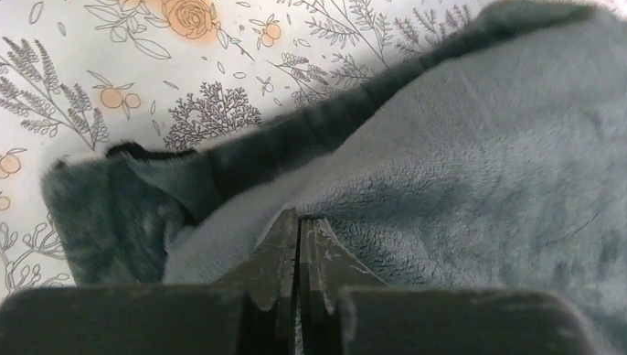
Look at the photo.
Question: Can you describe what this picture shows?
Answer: A dark grey-green piece of soft fabric lies folded on a white floral-patterned cloth, with a black gripper at the bottom of the view.

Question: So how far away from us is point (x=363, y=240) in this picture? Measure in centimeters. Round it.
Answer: Around 16 cm.

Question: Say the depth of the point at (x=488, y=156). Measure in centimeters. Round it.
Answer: 19 cm, roughly.

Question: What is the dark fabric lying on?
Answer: A white floral-patterned surface

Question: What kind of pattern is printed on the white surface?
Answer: Flowers, leaves and sprigs

